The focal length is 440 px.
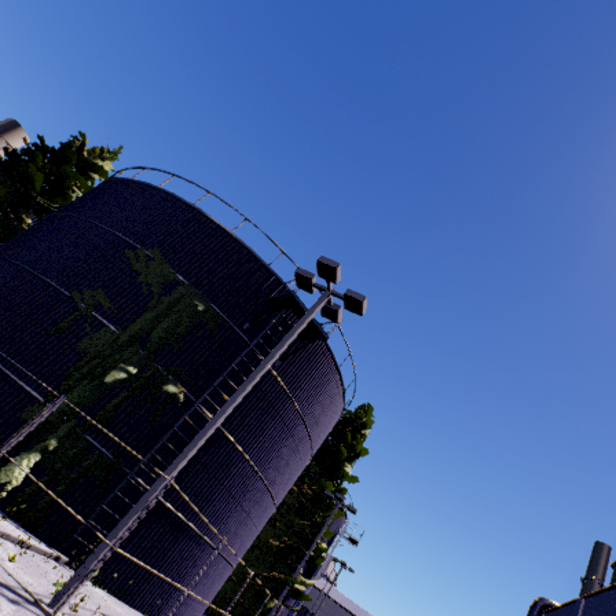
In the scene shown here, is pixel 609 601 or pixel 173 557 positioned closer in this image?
pixel 173 557

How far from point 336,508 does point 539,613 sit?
2169 cm

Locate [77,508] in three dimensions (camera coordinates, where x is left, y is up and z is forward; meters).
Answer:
(7.02, -6.17, 13.43)

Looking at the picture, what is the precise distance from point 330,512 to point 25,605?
24479mm

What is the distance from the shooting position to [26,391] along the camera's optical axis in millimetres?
14044

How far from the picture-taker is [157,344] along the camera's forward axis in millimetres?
15945

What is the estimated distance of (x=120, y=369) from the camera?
1418 cm

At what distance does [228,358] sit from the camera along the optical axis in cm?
1703

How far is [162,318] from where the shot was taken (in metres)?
16.3

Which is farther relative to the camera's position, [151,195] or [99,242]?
[151,195]

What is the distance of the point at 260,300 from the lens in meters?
18.3

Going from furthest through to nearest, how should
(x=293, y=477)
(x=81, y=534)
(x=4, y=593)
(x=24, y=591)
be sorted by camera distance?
(x=293, y=477), (x=81, y=534), (x=24, y=591), (x=4, y=593)

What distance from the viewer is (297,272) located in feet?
44.7

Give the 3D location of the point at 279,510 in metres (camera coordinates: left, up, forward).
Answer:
(1.92, -14.19, 29.80)

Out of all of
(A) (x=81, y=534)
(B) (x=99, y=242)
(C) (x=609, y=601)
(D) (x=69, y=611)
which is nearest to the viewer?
(D) (x=69, y=611)

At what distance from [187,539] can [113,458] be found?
422 cm

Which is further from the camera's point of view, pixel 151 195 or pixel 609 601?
pixel 609 601

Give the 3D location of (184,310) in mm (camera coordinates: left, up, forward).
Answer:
(4552, -147, 16714)

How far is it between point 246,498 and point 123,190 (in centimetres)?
1434

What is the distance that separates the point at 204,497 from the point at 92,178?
20.5m

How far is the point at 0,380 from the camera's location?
14.1 m

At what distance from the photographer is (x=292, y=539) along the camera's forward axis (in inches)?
1065

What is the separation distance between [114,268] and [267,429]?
8553 mm
